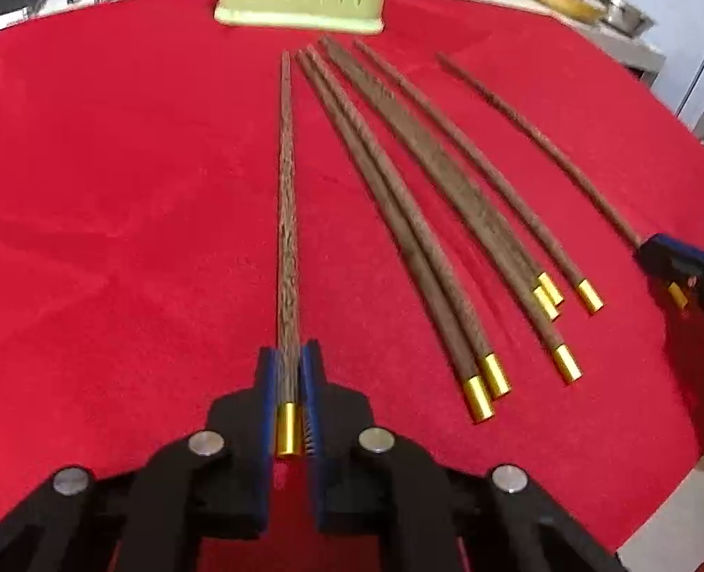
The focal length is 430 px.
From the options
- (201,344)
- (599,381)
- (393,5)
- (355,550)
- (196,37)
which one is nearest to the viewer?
(355,550)

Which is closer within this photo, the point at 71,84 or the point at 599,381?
the point at 599,381

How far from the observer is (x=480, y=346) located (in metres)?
0.154

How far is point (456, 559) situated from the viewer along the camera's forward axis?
0.172 ft

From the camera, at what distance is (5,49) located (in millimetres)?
225

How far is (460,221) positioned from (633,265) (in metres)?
0.114

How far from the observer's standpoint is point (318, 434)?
0.273 ft

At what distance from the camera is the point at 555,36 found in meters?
0.431

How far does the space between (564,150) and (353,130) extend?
0.503 ft

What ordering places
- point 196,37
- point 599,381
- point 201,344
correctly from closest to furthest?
point 201,344
point 599,381
point 196,37

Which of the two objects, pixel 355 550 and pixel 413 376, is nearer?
pixel 355 550

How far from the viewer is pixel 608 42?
1.982ft

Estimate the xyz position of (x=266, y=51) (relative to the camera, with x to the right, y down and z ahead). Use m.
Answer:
(-0.055, -0.162, 0.261)

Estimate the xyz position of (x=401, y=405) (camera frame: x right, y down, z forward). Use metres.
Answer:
(0.017, 0.040, 0.140)

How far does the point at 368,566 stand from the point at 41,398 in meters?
0.117

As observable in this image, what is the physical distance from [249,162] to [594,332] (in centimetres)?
18.0

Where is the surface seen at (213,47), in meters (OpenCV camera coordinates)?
(-0.091, -0.165, 0.253)

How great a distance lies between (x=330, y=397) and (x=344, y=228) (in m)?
0.097

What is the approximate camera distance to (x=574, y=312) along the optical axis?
0.179 m

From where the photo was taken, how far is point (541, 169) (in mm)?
238

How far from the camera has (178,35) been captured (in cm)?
26.0

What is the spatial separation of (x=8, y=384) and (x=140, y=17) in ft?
1.024

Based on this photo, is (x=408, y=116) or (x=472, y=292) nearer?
(x=472, y=292)
